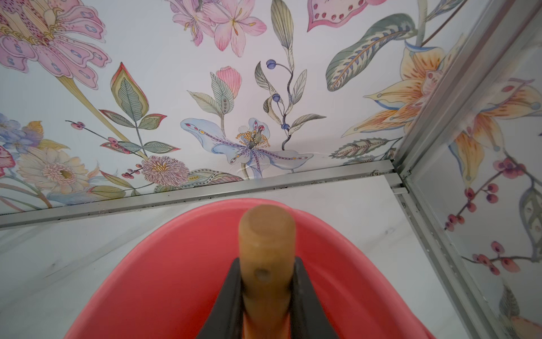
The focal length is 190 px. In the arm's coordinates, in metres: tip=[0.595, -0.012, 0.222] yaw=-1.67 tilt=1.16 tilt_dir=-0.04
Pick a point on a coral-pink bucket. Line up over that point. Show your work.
Coral-pink bucket: at (155, 297)
Going straight down, the gripper lands at: (266, 270)
Gap right in the picture ~ -0.097 m
Gap up in the picture ~ -0.004 m
Picture right, in the arm's axes = (cos(yaw), sin(yaw)) = (cos(-1.67), sin(-1.67)) = (-0.099, -0.995)
Picture up, in the arm's axes = (-sin(yaw), cos(yaw)) = (0.995, -0.099)
Move = gap right * picture right + gap up * picture up = -0.097 * (-0.099, -0.995) + (-0.004) * (0.995, -0.099) = (0.006, 0.097) m
Goal = tip + move = (0.595, -0.012) + (0.006, 0.097) = (0.601, 0.085) m
Distance to move = sqrt(0.006**2 + 0.097**2) = 0.097 m
Already lined up (within 0.02 m)? 0.097 >= 0.02, so no
